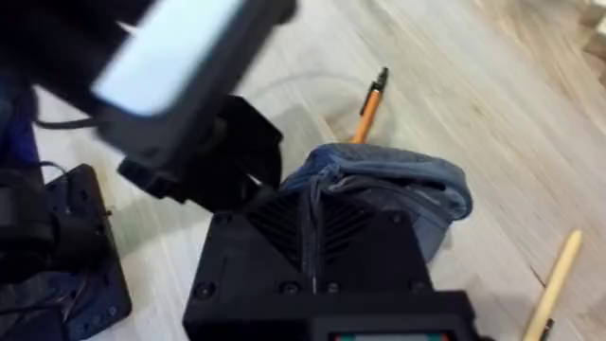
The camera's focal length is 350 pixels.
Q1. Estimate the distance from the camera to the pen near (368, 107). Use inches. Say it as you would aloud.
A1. Fifteen inches

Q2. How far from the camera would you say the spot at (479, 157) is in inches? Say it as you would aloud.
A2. Fourteen inches

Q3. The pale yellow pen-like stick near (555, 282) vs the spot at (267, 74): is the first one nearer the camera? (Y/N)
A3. Y

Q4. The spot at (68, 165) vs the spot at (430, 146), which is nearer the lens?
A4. The spot at (430, 146)

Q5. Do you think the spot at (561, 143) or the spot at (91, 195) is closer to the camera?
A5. The spot at (561, 143)

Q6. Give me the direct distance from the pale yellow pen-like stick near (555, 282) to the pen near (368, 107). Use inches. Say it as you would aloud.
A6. Nine inches

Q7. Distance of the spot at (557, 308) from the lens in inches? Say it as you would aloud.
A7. Twelve inches

